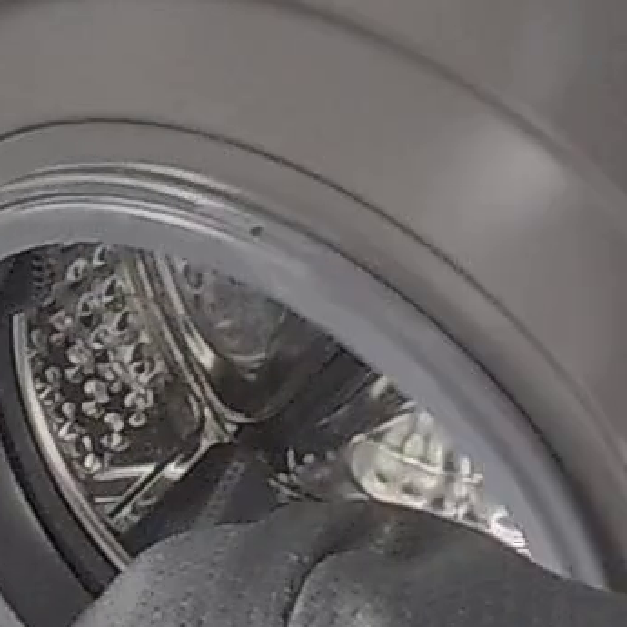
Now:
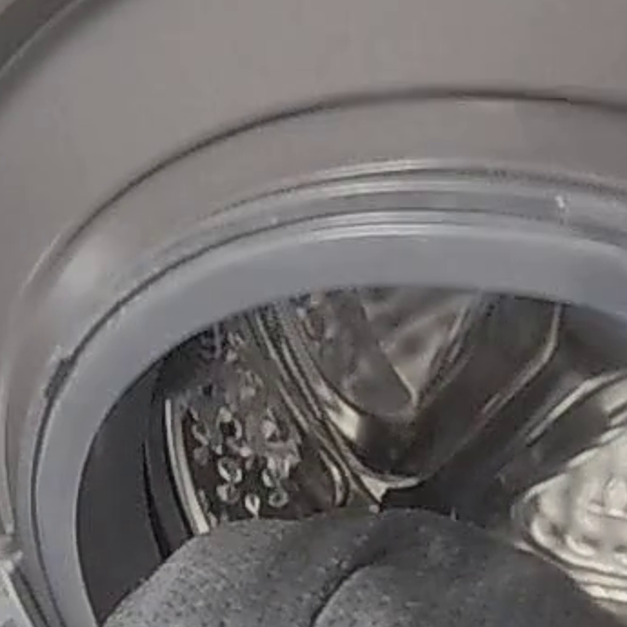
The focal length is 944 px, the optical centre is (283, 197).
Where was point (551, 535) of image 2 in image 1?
[377, 478]
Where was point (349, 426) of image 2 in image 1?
[210, 363]
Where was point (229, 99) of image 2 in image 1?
[20, 108]
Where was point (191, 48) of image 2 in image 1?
out of view
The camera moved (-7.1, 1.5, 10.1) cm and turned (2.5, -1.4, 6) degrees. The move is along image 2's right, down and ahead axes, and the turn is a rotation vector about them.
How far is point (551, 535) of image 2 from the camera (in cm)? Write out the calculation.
Same point in image 1: (377, 478)
Lens distortion: too large to triangulate
Depth ≈ 57.3 cm
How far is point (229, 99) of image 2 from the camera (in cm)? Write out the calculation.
Same point in image 1: (20, 108)
Lens distortion: too large to triangulate
Depth ≈ 21.4 cm
